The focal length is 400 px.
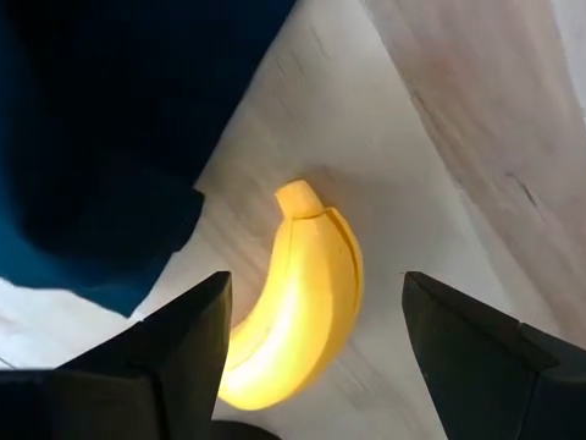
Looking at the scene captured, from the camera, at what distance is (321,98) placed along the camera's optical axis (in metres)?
0.128

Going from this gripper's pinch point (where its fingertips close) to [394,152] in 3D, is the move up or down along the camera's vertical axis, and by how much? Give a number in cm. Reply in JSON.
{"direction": "up", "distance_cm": 4.3}

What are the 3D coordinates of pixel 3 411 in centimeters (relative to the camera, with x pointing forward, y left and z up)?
(3.5, 2.6, -1.7)

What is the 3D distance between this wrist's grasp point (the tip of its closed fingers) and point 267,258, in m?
0.052

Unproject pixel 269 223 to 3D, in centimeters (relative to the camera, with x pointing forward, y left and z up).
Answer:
(15.0, 0.9, -0.1)

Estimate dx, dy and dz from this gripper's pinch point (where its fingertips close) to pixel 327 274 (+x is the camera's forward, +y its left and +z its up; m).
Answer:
(0.014, -0.002, 0.003)

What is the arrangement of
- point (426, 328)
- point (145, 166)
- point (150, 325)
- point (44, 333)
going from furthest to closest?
point (44, 333) > point (145, 166) > point (426, 328) > point (150, 325)

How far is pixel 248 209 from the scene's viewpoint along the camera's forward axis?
14.8 centimetres

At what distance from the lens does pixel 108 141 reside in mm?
110

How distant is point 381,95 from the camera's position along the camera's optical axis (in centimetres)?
12.8

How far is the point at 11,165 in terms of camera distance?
0.285 feet

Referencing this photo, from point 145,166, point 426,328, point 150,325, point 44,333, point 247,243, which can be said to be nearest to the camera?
point 150,325

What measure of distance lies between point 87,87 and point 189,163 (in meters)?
0.037

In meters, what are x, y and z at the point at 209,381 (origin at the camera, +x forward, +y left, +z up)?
(0.084, 0.018, -0.034)

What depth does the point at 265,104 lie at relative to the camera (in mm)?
129

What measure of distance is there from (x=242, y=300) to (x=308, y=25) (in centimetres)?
10.8

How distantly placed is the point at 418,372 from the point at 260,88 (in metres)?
0.152

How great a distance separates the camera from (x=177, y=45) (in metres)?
0.112

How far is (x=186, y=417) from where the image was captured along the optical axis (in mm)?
70

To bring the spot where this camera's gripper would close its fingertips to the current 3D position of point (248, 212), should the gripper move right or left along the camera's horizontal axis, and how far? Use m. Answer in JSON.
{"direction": "left", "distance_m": 0.026}

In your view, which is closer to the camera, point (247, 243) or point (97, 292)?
point (97, 292)

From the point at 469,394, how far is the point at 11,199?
0.106 m

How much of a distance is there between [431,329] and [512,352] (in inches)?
1.03

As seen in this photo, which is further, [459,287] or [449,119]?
[459,287]

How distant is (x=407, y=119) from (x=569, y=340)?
0.136 m

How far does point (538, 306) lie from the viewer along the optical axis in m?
0.172

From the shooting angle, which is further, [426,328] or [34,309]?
[34,309]
